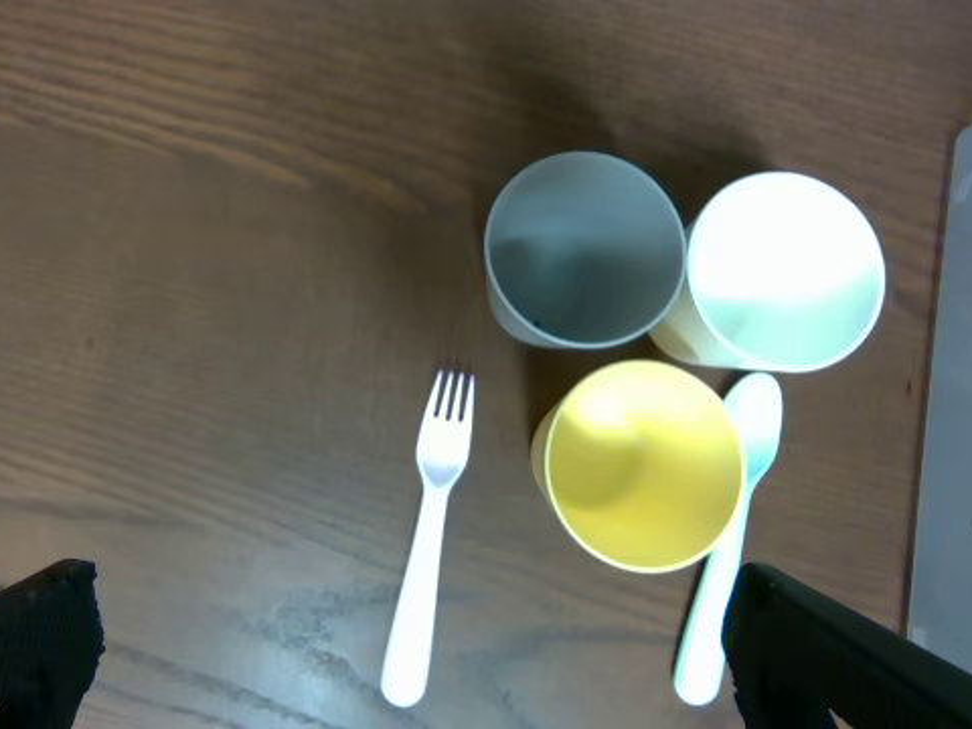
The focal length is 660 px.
the fork distance along gripper axis: 21 cm.
the grey cup distance along gripper axis: 24 cm.
the grey cup lateral offset: Right by 9 cm.
